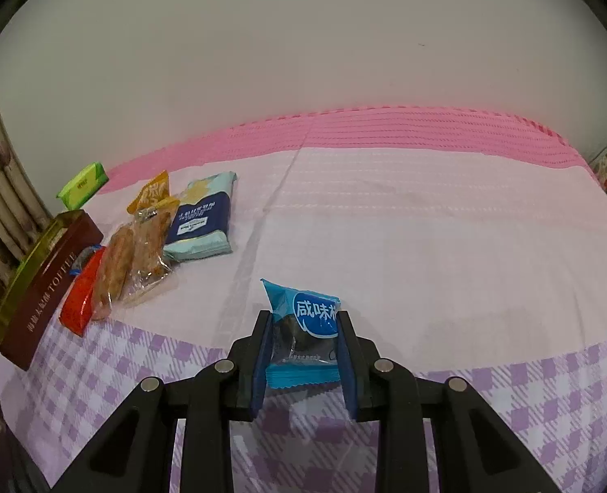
> I want the depth gap: how far behind the surface at 375,410 is the surface at 311,281? [m]
About 0.094 m.
> The surface at 432,195 further away than the surface at 209,173?
No.
> Work out how far the surface at 104,156 is from the camera's viewpoint. [m]
About 0.500 m.
> From the camera's point of view, which is nearer: the blue wrapped snack at 305,336 or the surface at 496,170?
The blue wrapped snack at 305,336.
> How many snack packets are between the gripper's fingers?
There is one packet between the gripper's fingers.
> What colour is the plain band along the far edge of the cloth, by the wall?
Pink.
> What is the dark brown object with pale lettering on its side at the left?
It looks like an open box with printed lettering on its side.
